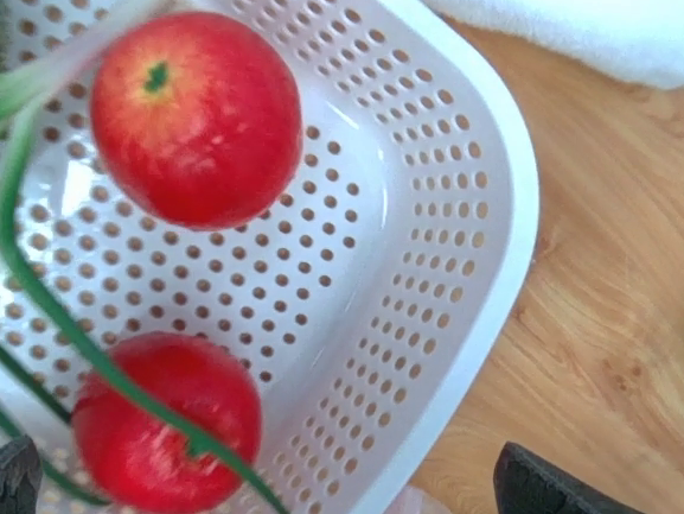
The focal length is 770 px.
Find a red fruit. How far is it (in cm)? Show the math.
Location: (195, 86)
Endpoints: (196, 12), (196, 228)
Size in the image = 228 - 12 = 216 px
True size ≈ 7.5 cm
Distance = focal length · true size / size in the image = 770 · 7.5 / 216 = 26.7 cm
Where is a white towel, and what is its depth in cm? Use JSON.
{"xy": [643, 0], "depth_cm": 31.2}
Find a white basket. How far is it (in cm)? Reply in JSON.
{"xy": [352, 293], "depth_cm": 36.8}
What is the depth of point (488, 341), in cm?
29.6
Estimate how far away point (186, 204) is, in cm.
28.1
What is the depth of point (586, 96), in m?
0.38
